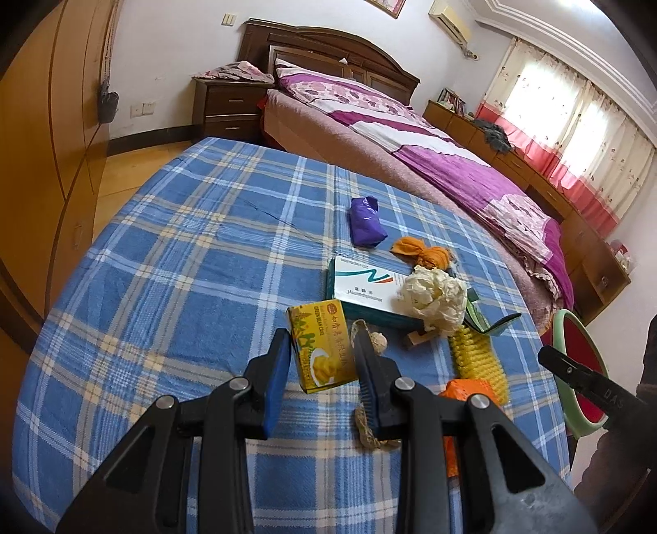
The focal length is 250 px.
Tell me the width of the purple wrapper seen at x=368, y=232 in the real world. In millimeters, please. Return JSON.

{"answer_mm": 33}

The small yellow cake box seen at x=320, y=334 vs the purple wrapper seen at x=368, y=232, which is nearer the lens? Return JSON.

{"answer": "small yellow cake box"}

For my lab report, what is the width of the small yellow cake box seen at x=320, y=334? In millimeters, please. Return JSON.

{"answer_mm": 26}

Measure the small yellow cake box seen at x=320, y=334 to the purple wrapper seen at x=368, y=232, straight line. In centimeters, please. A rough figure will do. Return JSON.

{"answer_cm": 17}

